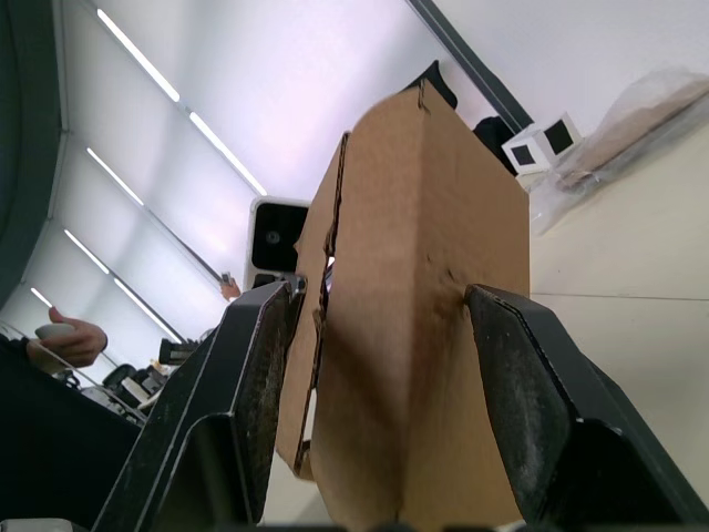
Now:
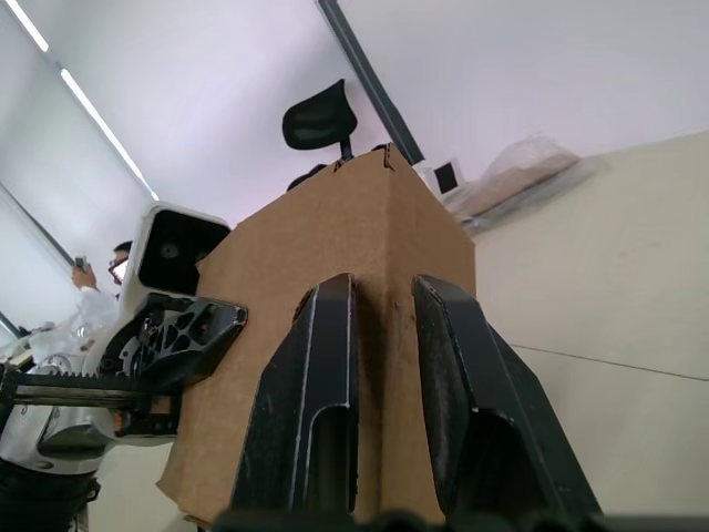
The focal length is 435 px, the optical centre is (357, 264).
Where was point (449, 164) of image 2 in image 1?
[560, 121]
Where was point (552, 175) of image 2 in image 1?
[685, 108]
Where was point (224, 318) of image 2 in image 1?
moved
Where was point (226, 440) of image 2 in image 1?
hidden
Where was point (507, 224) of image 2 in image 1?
[635, 172]
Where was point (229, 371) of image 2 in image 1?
moved
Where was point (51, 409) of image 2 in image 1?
hidden
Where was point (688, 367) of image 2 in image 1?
out of view
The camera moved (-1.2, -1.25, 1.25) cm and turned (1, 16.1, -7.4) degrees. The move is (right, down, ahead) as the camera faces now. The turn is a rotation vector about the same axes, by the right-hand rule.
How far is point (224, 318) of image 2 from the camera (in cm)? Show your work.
In image 1: it moved, so can't triangulate
Depth by eye: about 15.1 cm
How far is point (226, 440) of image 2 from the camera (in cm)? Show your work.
In image 1: hidden, so can't triangulate
Depth by eye: about 13.2 cm
